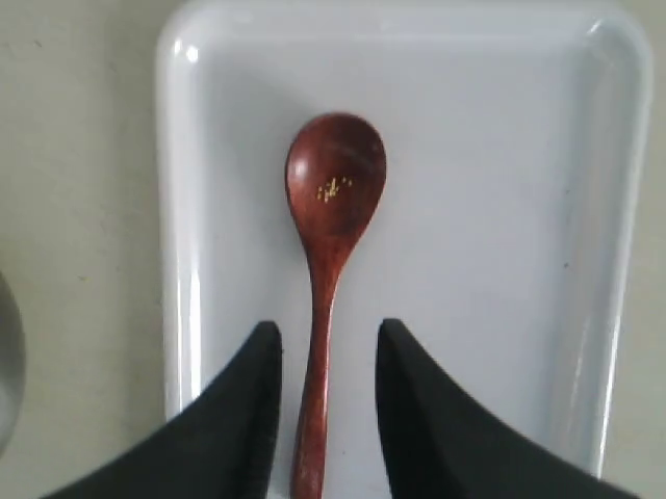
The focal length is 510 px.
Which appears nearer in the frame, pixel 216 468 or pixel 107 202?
pixel 216 468

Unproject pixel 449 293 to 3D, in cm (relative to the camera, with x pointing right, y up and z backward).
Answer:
(5.4, -3.0, -23.3)

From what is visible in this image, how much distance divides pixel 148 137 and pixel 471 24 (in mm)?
143

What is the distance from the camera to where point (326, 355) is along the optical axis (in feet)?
0.741

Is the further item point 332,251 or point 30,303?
point 30,303

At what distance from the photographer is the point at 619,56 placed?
208mm

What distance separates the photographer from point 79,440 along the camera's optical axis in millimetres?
246

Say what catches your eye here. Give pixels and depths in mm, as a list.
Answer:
- white rectangular tray [489,261]: 230 mm
- small dark reddish-brown wooden spoon [331,208]: 210 mm

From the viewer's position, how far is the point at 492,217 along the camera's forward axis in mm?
227

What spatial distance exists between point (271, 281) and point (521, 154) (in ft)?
0.405

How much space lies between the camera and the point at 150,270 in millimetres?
233

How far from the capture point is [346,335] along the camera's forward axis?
9.32 inches

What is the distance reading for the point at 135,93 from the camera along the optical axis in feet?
0.720

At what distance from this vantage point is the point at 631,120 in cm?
21.0

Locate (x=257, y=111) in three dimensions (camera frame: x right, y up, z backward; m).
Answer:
(-0.031, 0.050, -0.220)

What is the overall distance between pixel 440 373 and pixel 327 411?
0.490 feet

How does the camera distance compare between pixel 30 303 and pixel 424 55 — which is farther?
pixel 30 303

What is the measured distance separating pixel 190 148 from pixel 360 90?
7.6 cm
